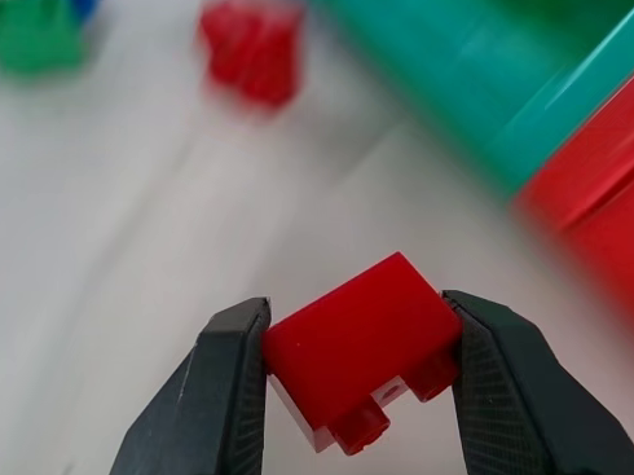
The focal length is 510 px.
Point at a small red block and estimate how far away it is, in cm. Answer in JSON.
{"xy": [361, 346], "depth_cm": 8.7}
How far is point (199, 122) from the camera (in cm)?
19.5
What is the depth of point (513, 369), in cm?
6.9
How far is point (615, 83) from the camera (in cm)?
12.6
